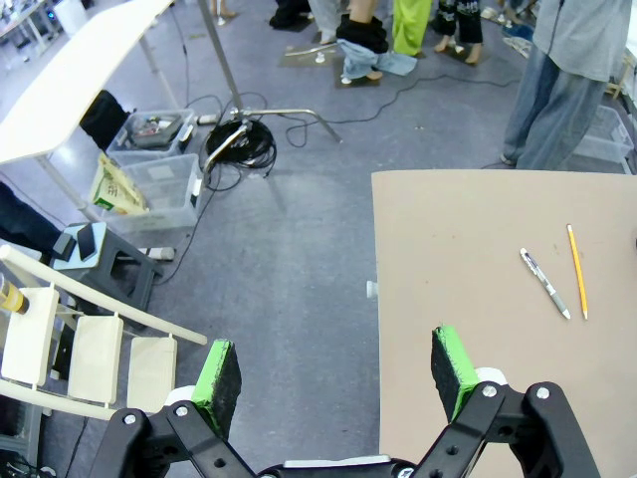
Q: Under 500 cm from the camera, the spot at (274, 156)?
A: Yes.
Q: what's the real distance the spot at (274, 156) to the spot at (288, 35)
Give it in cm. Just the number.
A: 134
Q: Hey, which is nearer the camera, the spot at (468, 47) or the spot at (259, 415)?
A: spot at (259, 415)
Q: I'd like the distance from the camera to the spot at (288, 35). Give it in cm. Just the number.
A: 253
